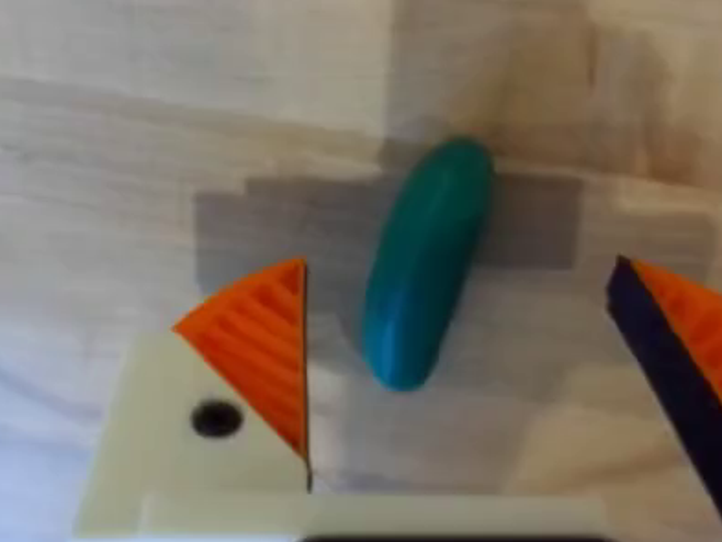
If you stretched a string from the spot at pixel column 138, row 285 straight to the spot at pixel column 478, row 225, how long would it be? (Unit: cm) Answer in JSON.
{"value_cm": 12.4}
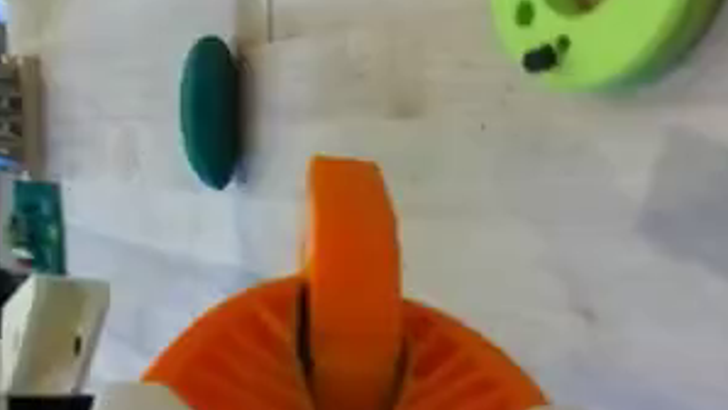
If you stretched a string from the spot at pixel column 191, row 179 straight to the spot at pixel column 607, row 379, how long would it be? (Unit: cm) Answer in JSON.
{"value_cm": 35.7}
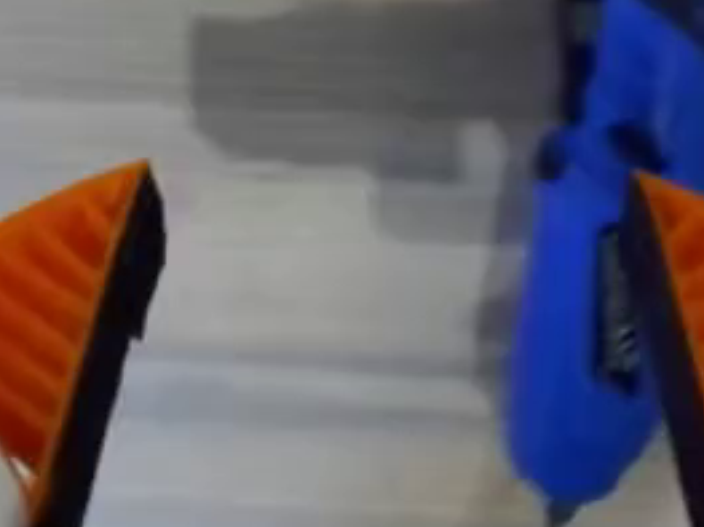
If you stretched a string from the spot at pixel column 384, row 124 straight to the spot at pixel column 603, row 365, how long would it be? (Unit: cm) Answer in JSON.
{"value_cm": 9.0}
